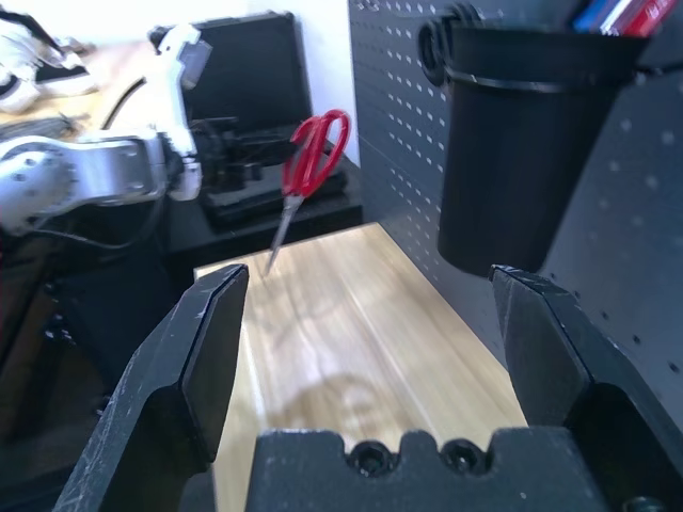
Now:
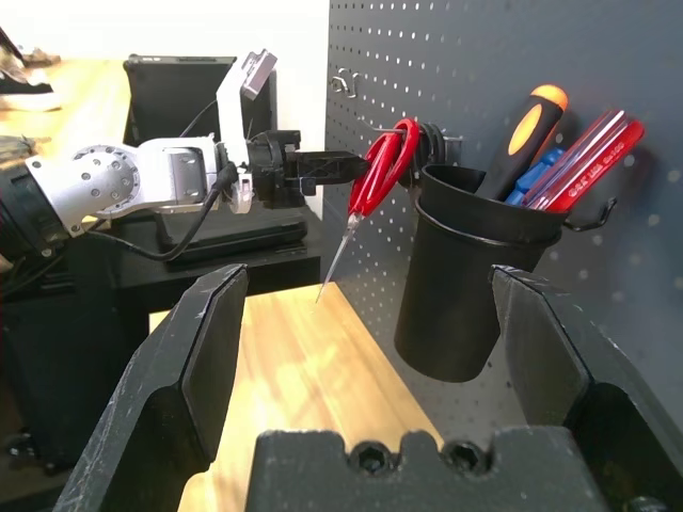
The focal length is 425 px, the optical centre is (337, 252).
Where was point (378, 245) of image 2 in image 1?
[418, 171]
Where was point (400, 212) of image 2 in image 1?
[439, 127]
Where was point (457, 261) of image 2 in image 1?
[503, 126]
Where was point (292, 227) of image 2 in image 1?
[334, 178]
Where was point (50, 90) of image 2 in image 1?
[85, 72]
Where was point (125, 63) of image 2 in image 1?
[151, 36]
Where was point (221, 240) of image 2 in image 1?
[262, 198]
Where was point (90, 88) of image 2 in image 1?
[122, 67]
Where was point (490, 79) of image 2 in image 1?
out of view
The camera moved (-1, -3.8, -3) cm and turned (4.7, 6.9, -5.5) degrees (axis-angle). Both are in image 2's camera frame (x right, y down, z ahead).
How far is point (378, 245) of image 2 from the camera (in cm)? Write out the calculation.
Same point in image 1: (418, 171)
Lens distortion: small
Without the rotation = (418, 171) rotated by (-4.7, -6.9, 5.5) degrees = (371, 213)
Shift in y = 213 - 245 = -32 px
Pixels from centre = 213 - 252 = -39 px
Depth = (focal length * move down - pixels from centre * move ahead) / shift = (425 * (-3.8) - (-39) * (-3)) / (-32) = (-1615 - 117) / (-32) = -1732 / (-32) = 54.1 cm
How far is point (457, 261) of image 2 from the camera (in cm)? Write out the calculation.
Same point in image 1: (503, 126)
Lens distortion: small
Without the rotation = (503, 126) rotated by (-4.7, -6.9, 5.5) degrees = (453, 180)
Shift in y = 180 - 261 = -81 px
Pixels from centre = 180 - 252 = -72 px
Depth = (focal length * move down - pixels from centre * move ahead) / shift = (425 * (-3.8) - (-72) * (-3)) / (-81) = (-1615 - 216) / (-81) = -1831 / (-81) = 22.6 cm
